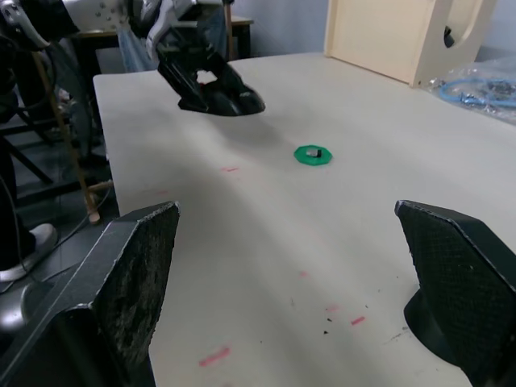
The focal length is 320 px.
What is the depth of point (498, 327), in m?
0.060
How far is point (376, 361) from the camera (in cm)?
19.2
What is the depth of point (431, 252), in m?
0.083
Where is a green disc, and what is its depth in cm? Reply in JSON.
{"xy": [313, 154], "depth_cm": 38.4}
